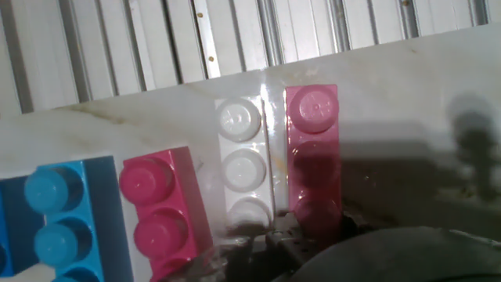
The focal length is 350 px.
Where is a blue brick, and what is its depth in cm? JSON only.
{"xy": [72, 193], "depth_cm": 20.6}
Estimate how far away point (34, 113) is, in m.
0.26
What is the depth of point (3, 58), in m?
0.26
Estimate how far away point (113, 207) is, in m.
0.24
